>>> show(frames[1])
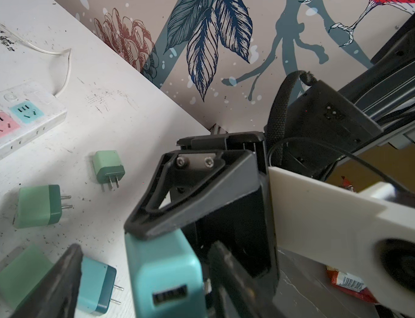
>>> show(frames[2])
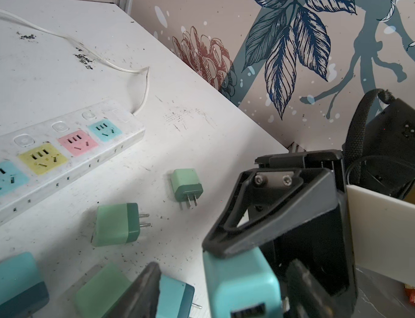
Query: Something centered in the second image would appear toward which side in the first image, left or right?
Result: Left
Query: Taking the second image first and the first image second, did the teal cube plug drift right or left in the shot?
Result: Left
